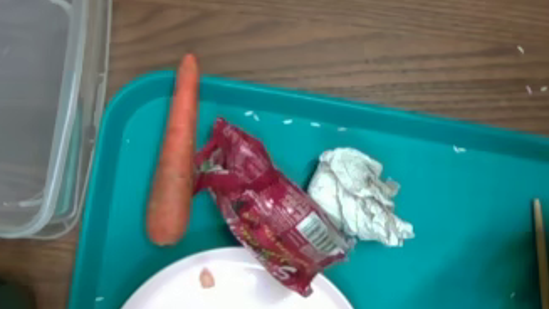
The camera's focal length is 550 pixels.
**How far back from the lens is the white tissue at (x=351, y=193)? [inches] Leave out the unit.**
14.3

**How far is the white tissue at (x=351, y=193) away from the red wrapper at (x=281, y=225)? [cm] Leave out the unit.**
5.2

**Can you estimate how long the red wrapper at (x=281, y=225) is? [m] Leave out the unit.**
0.115

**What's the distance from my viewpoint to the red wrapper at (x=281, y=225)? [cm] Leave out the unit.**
37.2

